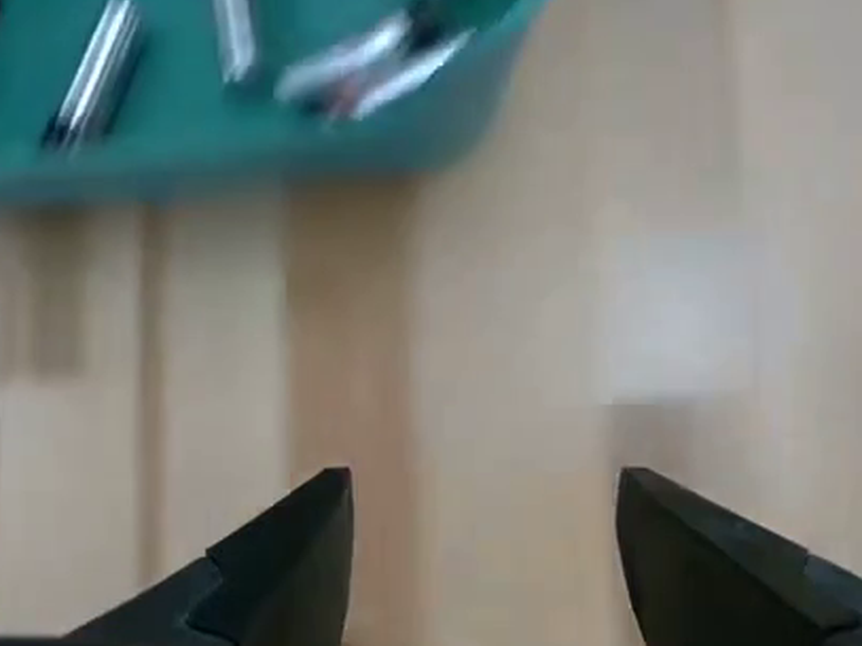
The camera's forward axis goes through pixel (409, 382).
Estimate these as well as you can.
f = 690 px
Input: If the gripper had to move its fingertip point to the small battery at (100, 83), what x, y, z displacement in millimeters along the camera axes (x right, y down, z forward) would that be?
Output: (-101, -103, 84)
